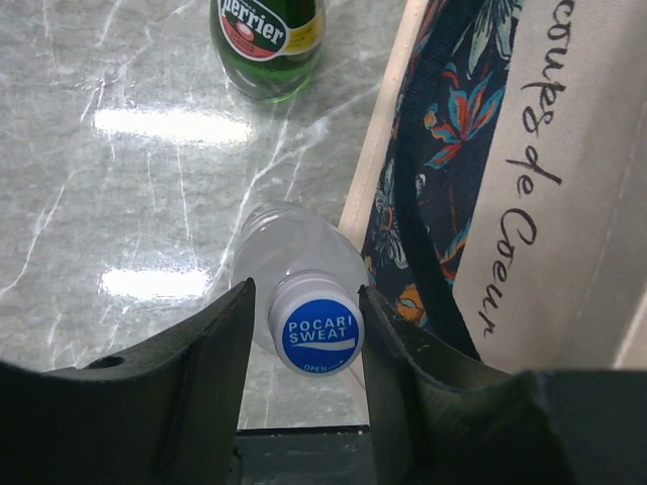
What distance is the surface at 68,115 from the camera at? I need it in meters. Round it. 0.29 meters
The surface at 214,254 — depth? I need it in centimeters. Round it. 32 centimeters
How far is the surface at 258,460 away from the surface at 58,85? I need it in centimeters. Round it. 34 centimeters
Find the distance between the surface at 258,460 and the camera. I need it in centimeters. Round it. 35 centimeters
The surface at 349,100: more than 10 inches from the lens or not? yes
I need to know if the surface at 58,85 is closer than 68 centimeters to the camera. yes
